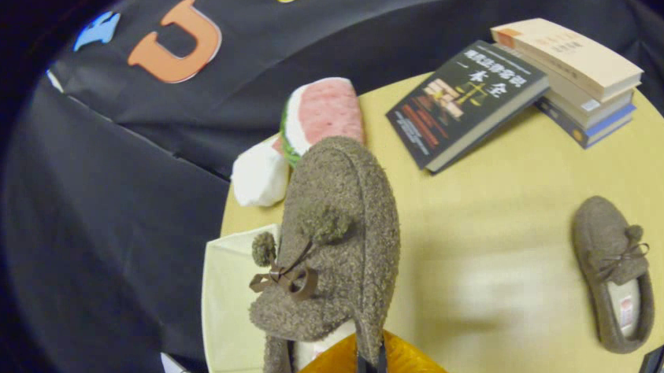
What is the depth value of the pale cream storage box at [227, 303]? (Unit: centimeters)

The pale cream storage box at [227, 303] sits about 37.8cm away.

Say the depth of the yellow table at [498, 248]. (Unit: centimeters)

Roughly 27.6cm.

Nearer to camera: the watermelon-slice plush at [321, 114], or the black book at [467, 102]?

The closer one is the black book.

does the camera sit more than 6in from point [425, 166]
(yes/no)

Yes

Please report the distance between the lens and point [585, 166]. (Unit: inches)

Its depth is about 9.3in.

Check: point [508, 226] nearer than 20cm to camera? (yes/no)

No

